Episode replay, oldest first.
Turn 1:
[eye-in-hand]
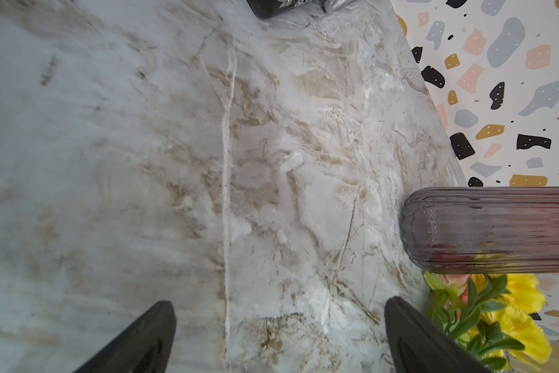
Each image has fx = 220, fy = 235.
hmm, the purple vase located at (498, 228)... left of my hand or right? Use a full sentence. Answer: From the hand's current position, the purple vase located at (498, 228) is to the right.
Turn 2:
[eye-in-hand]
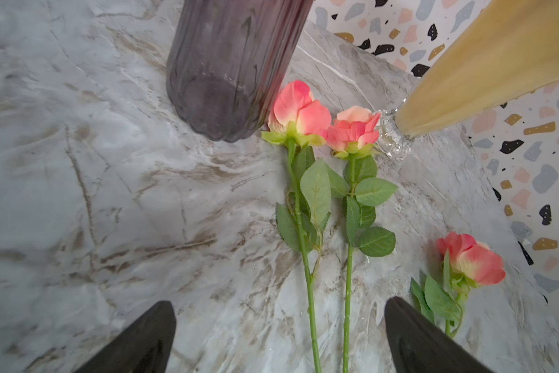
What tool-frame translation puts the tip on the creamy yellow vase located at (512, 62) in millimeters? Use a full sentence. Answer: Your fingertips get to the creamy yellow vase located at (512, 62) if you move the hand 240 mm right, 91 mm up and 192 mm forward.
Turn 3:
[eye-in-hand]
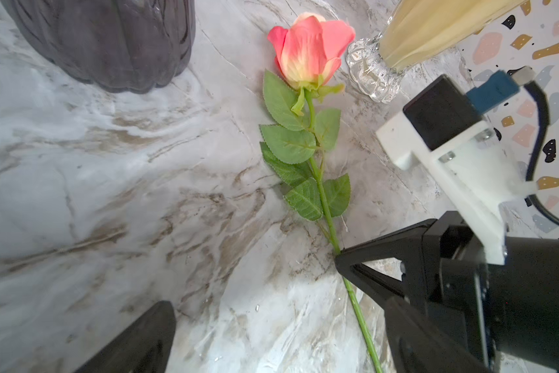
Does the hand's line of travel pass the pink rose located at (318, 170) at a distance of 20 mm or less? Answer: No
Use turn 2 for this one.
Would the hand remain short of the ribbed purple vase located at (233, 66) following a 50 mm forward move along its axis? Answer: Yes
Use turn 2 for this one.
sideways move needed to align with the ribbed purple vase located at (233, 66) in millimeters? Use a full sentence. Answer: Taken left-right from the claw, the ribbed purple vase located at (233, 66) is located 32 mm left.
